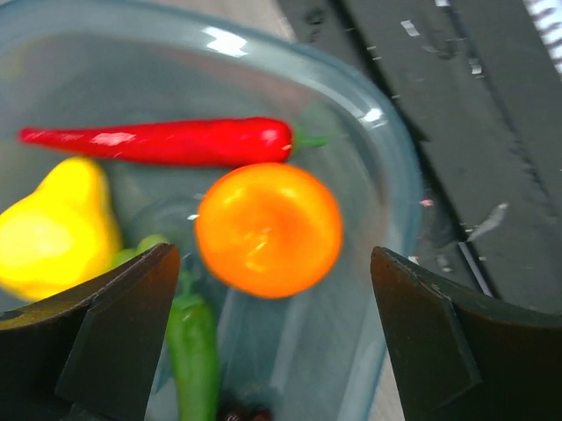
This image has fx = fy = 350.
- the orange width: 8cm
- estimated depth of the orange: 18cm
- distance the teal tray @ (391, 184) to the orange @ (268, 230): 11cm
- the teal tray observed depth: 24cm
